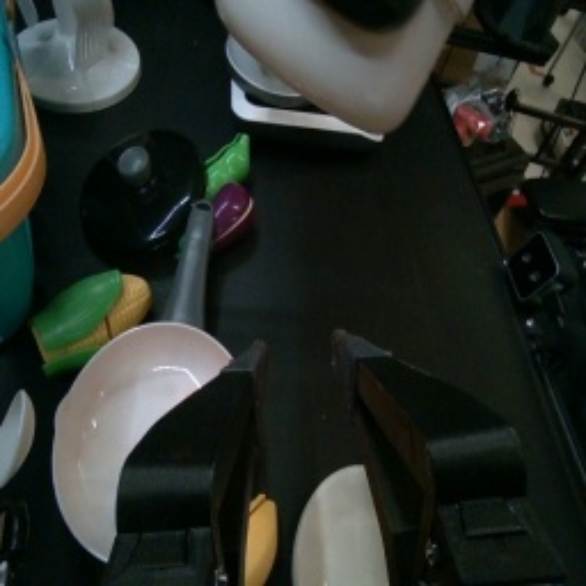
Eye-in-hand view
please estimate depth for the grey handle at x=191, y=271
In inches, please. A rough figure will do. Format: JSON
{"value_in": 11}
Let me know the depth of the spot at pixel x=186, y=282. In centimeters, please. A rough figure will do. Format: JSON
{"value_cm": 27}
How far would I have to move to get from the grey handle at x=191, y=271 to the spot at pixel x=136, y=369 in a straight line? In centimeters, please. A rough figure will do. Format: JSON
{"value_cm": 7}
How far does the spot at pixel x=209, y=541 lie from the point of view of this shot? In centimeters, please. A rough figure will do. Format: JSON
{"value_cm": 7}
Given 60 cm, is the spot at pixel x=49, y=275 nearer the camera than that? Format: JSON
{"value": true}
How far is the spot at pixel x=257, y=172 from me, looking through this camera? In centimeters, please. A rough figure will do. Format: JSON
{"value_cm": 40}
